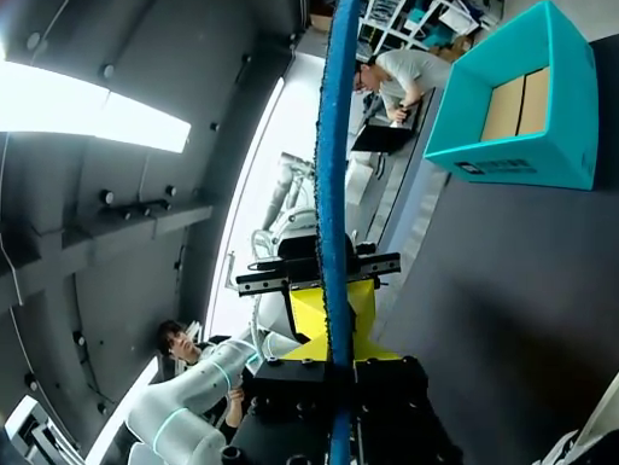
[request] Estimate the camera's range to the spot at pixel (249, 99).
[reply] 432cm
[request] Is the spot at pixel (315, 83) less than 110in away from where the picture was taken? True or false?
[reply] False
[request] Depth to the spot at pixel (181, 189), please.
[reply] 402cm
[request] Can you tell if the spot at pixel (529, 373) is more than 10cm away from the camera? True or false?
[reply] True
